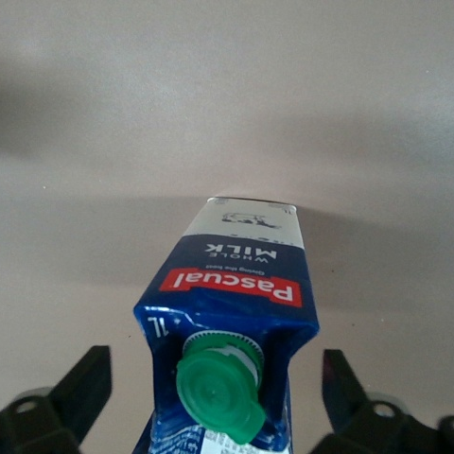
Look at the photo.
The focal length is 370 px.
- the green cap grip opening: 2.8 cm
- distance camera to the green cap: 11.7 cm
